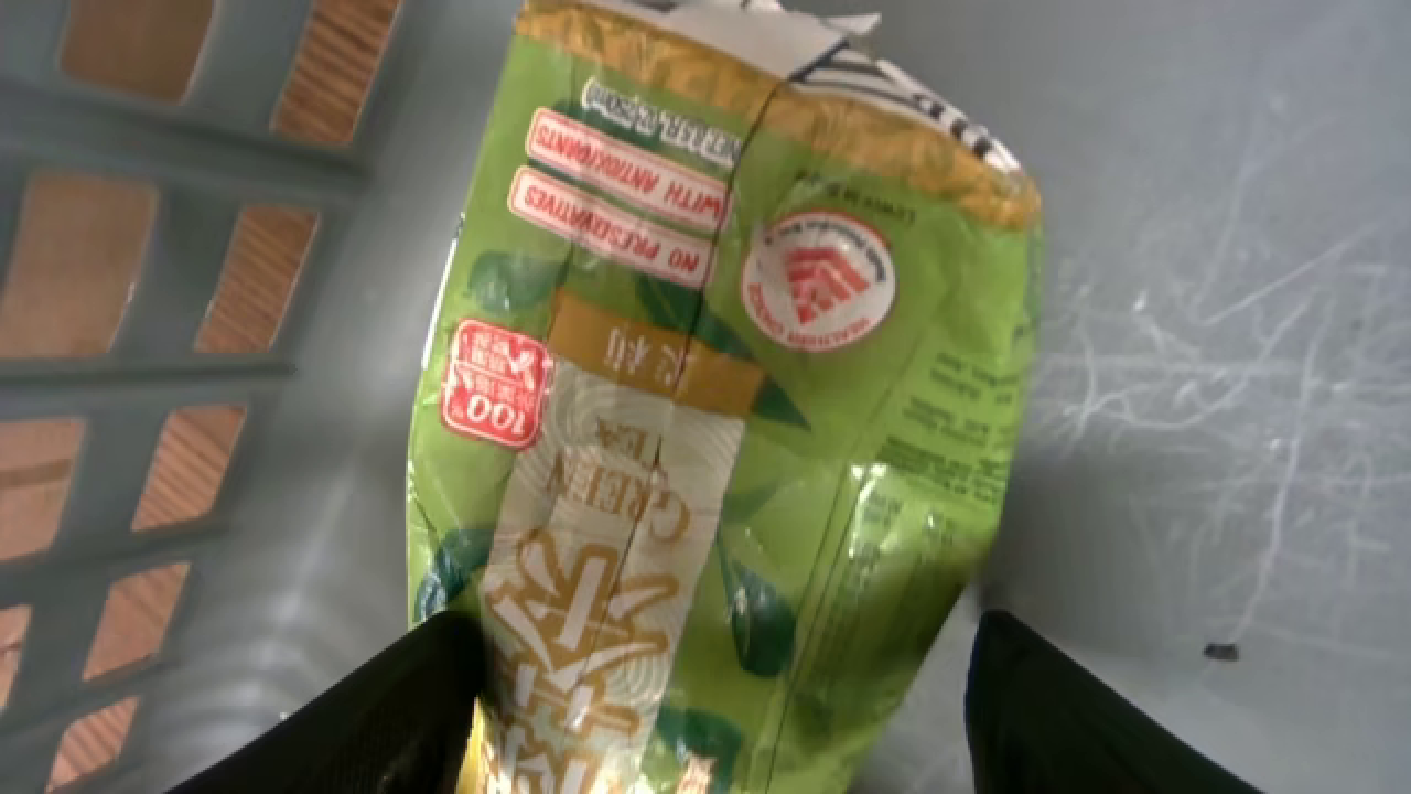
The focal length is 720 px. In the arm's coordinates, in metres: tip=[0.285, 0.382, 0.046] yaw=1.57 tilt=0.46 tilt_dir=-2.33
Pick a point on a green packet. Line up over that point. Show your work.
Green packet: pixel (717, 411)
Spot straight below the gripper: (701, 652)
Offset right in the picture ~ 0.006 m
Offset up in the picture ~ 0.035 m
Picture right, in the arm's axes = (cos(yaw), sin(yaw)) = (cos(1.57), sin(1.57)) = (0.001, 1.000)
Picture up, in the arm's axes = (-sin(yaw), cos(yaw)) = (-1.000, 0.001)
Move = offset right * picture right + offset up * picture up = 0.006 * (0.001, 1.000) + 0.035 * (-1.000, 0.001) = (-0.035, 0.006) m
New position = tip + move = (0.285, 0.382) + (-0.035, 0.006) = (0.250, 0.388) m
Length of the move = sqrt((-0.035)**2 + 0.006**2) = 0.036 m
Lined up before the move (within 0.02 m)? 0.036 >= 0.02, so no
